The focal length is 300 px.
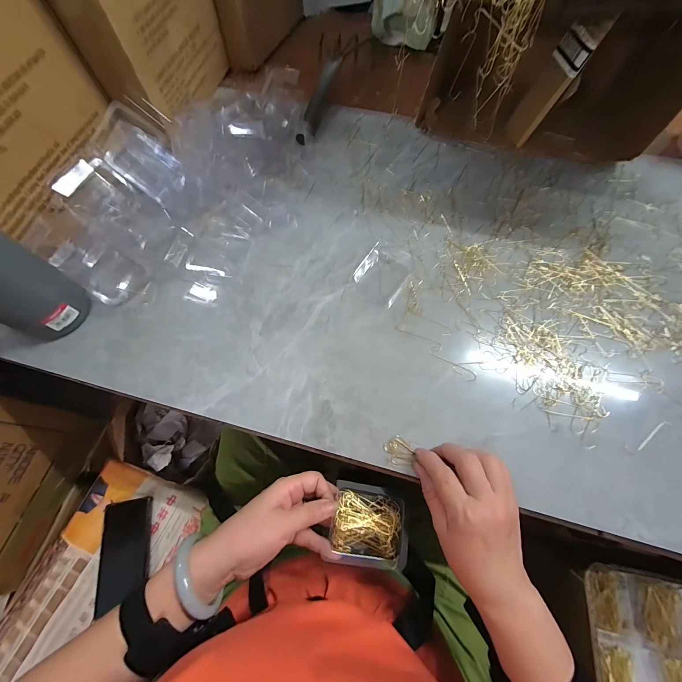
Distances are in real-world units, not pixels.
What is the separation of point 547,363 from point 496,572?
0.782 feet

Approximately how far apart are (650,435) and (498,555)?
0.793ft

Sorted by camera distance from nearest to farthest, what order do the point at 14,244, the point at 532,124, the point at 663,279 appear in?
the point at 14,244 → the point at 663,279 → the point at 532,124

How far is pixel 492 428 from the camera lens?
33.7cm

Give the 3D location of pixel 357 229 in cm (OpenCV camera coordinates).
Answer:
(2.5, -16.8, 45.7)

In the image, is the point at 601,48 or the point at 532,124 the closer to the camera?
the point at 532,124

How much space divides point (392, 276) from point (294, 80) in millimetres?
457

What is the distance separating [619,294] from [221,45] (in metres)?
0.829

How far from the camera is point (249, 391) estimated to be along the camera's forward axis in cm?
35.7

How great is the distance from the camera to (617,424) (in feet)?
1.118

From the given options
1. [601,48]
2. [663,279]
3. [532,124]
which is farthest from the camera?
[601,48]

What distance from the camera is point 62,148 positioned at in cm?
41.6

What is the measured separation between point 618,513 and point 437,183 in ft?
1.608

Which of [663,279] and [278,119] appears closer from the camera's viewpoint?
[663,279]

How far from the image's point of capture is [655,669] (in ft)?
1.397

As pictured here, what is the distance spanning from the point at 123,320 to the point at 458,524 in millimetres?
455

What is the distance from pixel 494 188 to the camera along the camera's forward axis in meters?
0.493

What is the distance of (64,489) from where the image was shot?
0.607m

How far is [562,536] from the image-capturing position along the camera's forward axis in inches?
15.48

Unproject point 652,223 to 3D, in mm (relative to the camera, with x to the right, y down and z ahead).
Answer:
(479, -182, 466)

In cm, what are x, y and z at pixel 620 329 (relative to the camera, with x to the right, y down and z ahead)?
(35.9, -1.5, 38.8)

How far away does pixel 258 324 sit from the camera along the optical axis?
1.288 ft

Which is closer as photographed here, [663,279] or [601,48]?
[663,279]
